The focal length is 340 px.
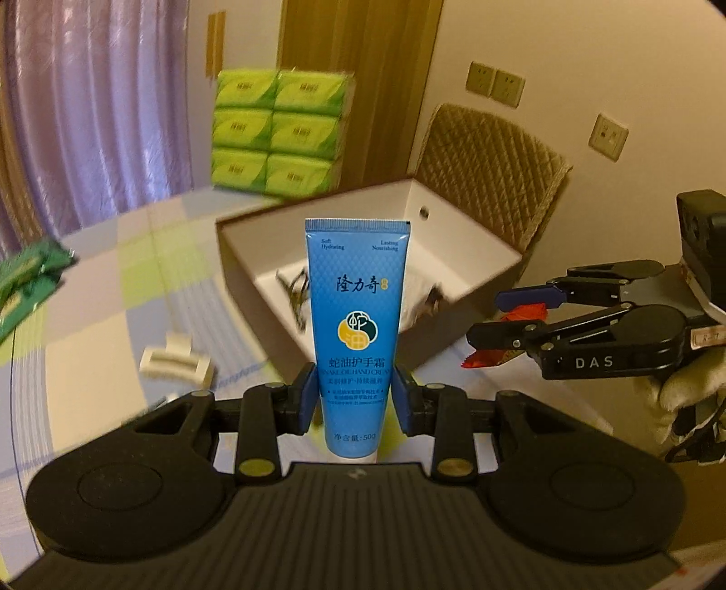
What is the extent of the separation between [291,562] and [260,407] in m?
0.053

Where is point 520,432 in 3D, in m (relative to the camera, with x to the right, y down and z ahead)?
(0.039, 0.034, 0.070)

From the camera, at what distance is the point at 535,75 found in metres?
0.637

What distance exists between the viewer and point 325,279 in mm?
120

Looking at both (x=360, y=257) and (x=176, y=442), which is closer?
(x=176, y=442)

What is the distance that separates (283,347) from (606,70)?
0.870m

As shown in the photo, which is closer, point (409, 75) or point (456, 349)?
point (456, 349)

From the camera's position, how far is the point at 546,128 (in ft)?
2.244

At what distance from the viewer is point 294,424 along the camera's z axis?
0.100 meters

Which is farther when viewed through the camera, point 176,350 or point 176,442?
point 176,350

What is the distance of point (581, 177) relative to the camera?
666mm

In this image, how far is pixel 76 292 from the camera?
0.402 m

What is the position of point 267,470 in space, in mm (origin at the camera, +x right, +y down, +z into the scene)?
(-18, 36, 59)

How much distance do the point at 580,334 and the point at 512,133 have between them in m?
0.756

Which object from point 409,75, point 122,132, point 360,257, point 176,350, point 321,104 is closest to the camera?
point 360,257

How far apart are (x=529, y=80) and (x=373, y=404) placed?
2.918 ft

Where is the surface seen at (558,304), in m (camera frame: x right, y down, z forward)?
(0.151, 0.011, 0.222)

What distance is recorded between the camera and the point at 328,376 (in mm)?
133

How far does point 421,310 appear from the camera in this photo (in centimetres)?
44.6

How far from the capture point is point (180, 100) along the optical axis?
1119 mm

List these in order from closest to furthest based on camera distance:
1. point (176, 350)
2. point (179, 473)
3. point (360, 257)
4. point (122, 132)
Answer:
point (179, 473) < point (360, 257) < point (176, 350) < point (122, 132)

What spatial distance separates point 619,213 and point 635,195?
6.5 cm

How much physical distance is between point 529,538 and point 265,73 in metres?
0.685
